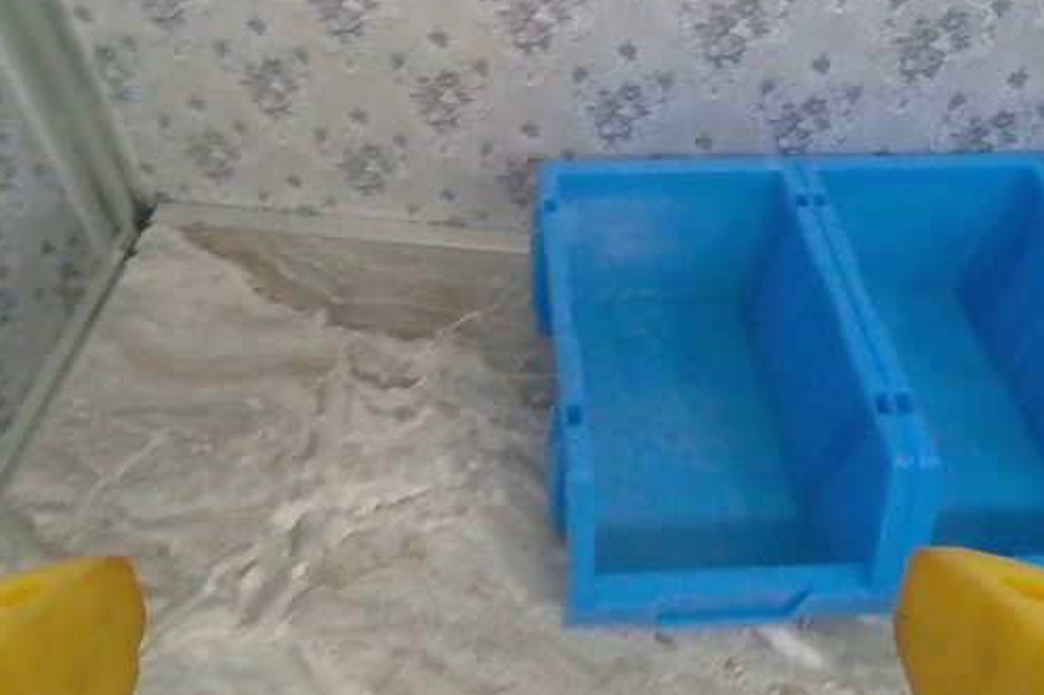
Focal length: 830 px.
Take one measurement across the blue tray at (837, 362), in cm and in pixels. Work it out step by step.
Real span ≈ 25.1 cm
Opposite edges: (847, 158), (854, 611)
Apparent span = √((854 - 847)² + (611 - 158)²) = 453 px
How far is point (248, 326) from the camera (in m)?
0.544
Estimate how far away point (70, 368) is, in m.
0.554
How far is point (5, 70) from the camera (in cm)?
51.3
